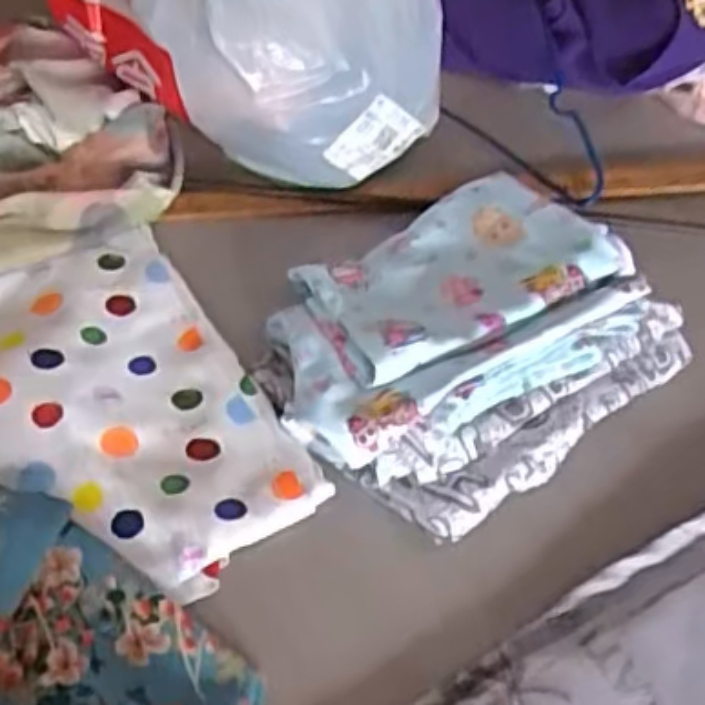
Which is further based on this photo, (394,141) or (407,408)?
(394,141)

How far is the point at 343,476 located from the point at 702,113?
482mm

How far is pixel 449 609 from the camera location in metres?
0.587

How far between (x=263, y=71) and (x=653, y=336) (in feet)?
1.010

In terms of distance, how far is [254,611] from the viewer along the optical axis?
56.6 cm

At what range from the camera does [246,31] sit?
25.38 inches

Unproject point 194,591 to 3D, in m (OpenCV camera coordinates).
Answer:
(-0.089, 0.131, 0.570)

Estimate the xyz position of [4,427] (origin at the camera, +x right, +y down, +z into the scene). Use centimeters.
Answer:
(-20.9, 4.5, 59.3)

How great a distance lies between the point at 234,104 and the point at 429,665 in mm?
379

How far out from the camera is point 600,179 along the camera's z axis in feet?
2.641

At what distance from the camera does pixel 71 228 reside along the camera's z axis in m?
0.683

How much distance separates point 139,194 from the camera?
683 mm

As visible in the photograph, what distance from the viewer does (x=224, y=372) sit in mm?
637

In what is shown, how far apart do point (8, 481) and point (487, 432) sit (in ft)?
0.923

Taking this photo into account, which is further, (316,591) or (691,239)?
(691,239)

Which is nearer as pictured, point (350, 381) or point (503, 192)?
point (350, 381)

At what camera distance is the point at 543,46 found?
821 millimetres

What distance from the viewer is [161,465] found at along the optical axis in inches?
23.88

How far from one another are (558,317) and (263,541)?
0.223 meters

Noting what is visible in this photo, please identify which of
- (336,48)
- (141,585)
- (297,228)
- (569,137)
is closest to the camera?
(141,585)

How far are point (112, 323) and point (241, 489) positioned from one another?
0.475 feet

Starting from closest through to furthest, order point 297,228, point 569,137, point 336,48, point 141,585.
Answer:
point 141,585 < point 336,48 < point 297,228 < point 569,137

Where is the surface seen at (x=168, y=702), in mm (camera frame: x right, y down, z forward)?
(-93, 173, 517)
